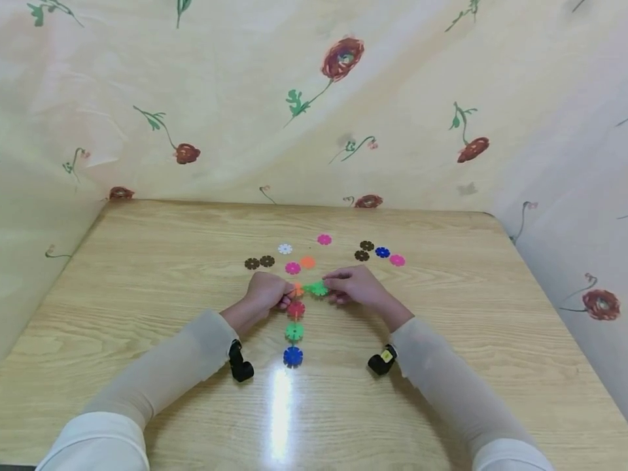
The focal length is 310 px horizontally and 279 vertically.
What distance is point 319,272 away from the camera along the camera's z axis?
659 mm

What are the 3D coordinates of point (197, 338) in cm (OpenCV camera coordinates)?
(-17.0, 16.7, 43.8)

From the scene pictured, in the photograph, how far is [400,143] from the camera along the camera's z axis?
2.157ft

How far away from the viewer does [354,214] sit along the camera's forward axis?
79.8 cm

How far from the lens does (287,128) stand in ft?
1.991

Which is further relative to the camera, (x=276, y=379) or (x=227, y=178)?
(x=227, y=178)

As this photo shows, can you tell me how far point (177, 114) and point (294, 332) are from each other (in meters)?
0.504

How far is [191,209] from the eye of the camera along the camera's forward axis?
0.767 meters

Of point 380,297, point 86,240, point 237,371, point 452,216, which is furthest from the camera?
point 452,216

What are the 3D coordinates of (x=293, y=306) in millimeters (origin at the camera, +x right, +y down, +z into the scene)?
(-40, 149, 585)

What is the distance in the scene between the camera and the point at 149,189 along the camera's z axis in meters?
0.741

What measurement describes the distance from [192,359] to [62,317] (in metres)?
0.309

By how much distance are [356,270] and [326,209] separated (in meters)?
0.268

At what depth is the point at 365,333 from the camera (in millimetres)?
581

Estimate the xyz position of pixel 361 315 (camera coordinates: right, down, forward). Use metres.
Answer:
(0.089, 0.169, 0.604)

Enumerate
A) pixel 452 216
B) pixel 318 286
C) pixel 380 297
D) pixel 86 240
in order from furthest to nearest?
pixel 452 216, pixel 86 240, pixel 318 286, pixel 380 297

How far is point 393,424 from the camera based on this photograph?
0.480 meters

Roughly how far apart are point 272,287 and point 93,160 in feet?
1.566

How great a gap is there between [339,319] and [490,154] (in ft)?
1.619

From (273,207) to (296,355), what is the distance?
0.417 metres

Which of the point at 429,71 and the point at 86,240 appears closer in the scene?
the point at 429,71

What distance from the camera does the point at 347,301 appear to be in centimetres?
58.6

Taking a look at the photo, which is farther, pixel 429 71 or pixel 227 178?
pixel 227 178
